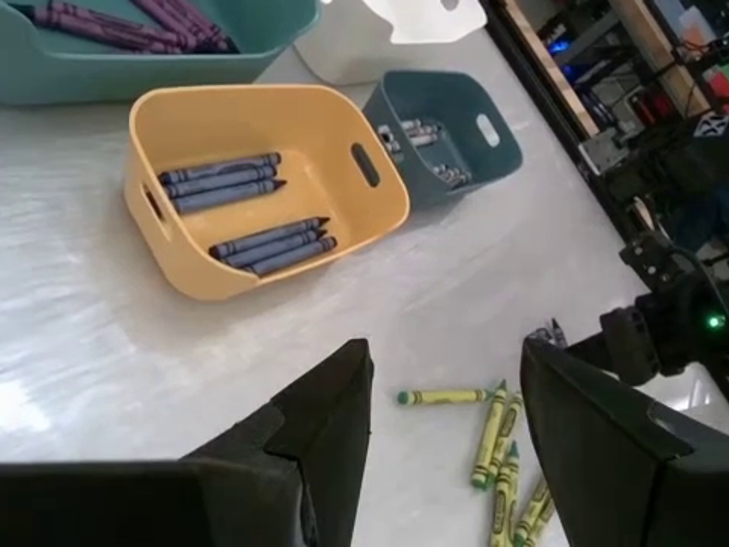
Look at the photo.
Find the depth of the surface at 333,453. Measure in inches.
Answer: 2.8
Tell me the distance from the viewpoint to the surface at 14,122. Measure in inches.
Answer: 10.2
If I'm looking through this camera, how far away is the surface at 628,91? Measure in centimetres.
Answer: 266.6
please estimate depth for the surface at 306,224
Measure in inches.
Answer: 13.1
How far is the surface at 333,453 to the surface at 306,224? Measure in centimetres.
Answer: 26.8
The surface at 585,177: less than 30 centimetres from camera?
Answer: nope
